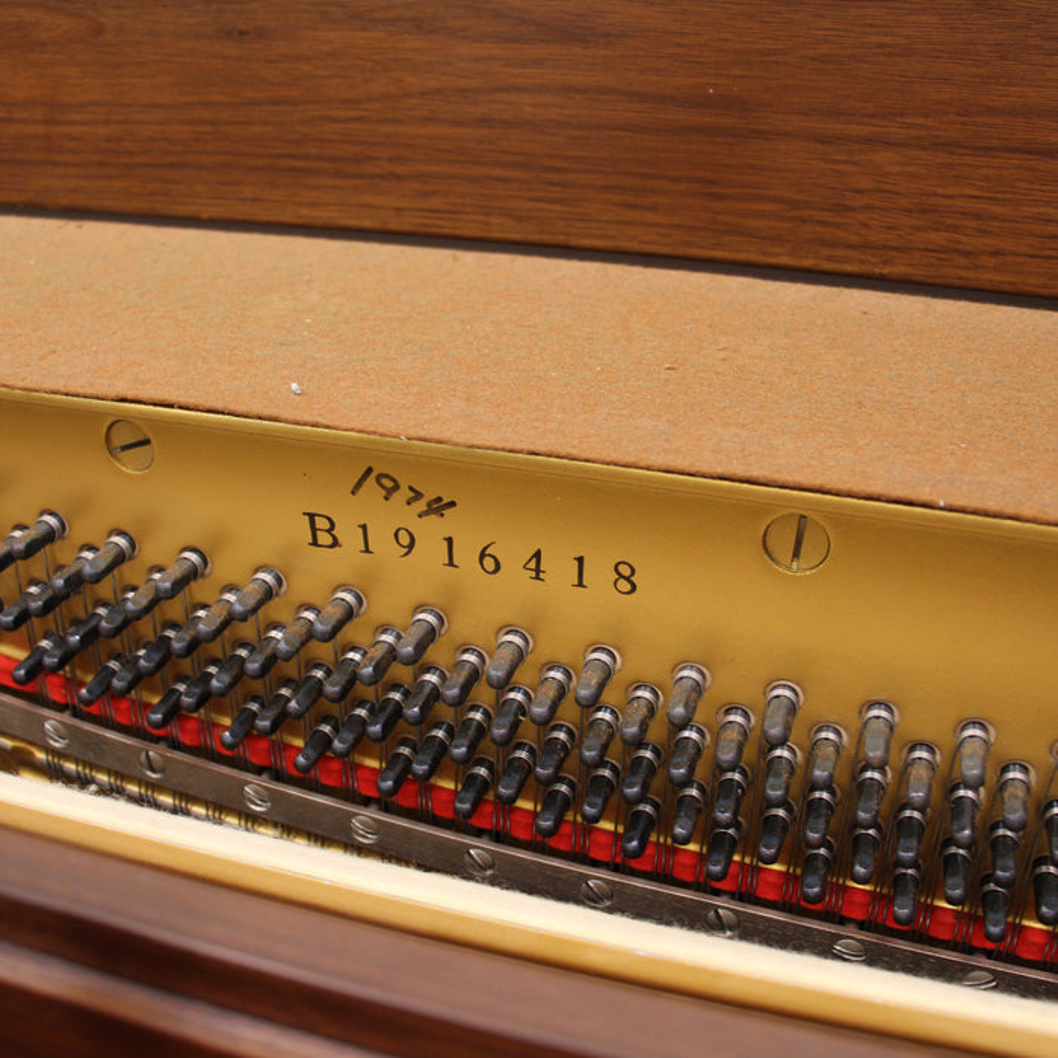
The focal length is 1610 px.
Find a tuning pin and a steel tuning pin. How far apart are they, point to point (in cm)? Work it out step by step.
Tuning pin: pixel (1004, 854), depth ≈ 52.6 cm
Steel tuning pin: pixel (686, 753), depth ≈ 53.9 cm
Difference in the image plane ≈ 10.7 cm
Depth difference = 53.9 - 52.6 = 1.3 cm
Total distance = √(difference in the image plane² + depth difference²) = √(10.7² + 1.3²) = 10.8 cm
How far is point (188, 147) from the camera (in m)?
0.692
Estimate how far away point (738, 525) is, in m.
0.515
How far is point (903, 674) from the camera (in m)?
0.525
